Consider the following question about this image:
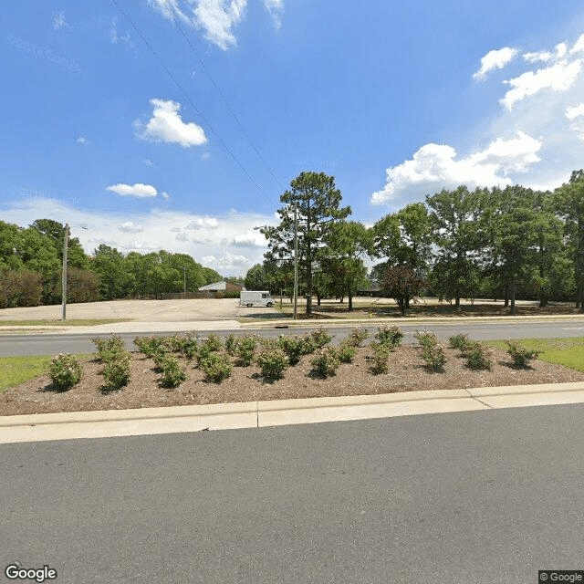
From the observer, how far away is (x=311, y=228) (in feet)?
85.6

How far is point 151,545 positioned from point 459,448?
370cm

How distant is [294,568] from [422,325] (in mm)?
20388

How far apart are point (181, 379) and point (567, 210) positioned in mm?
42481

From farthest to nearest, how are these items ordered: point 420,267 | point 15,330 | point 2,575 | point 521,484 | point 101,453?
point 420,267 > point 15,330 > point 101,453 > point 521,484 > point 2,575

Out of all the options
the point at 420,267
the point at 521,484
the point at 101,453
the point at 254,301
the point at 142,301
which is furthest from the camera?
the point at 142,301

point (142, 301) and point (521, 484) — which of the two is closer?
point (521, 484)

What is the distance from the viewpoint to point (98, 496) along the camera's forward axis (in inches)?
120

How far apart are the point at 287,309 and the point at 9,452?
31.5m

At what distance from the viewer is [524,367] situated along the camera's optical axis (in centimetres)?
750

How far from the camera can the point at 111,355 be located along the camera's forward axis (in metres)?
7.12

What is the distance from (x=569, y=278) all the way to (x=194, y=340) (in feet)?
128

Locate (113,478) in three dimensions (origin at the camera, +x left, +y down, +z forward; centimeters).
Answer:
(200, 210, 336)

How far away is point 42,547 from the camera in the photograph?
2418 millimetres

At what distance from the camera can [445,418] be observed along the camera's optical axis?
16.3 feet

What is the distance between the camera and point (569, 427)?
4559 millimetres

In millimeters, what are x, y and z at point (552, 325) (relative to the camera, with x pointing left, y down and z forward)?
(-16685, 2133, 19125)

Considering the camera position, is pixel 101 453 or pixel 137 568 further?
pixel 101 453

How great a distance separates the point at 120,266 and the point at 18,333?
58186mm

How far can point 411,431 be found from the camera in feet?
14.7

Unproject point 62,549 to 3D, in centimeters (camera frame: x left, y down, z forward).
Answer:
(183, 206, 238)

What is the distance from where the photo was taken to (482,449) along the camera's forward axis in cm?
395
